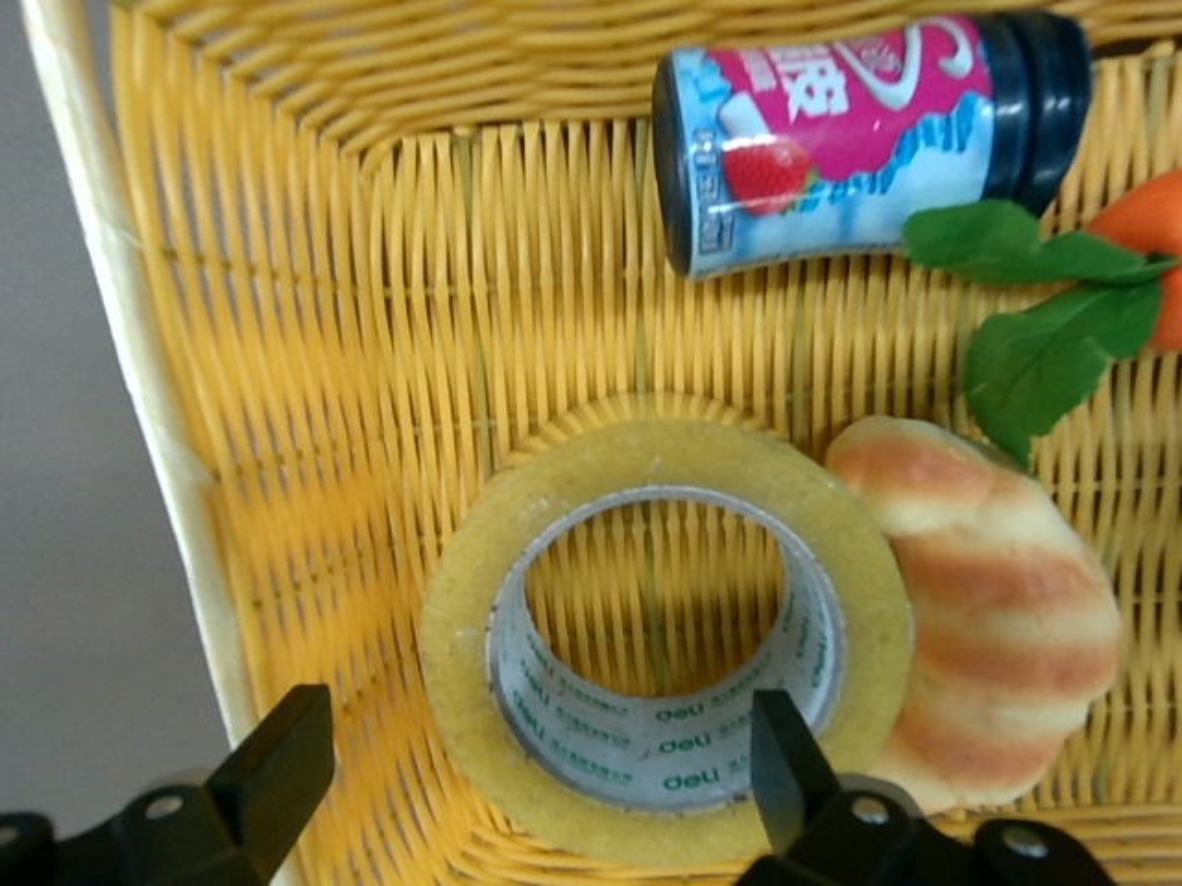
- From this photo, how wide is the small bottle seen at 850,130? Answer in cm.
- Approximately 4.3 cm
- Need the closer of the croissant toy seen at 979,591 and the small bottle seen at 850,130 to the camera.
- The small bottle
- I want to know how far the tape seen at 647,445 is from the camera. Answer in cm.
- Approximately 15.2 cm
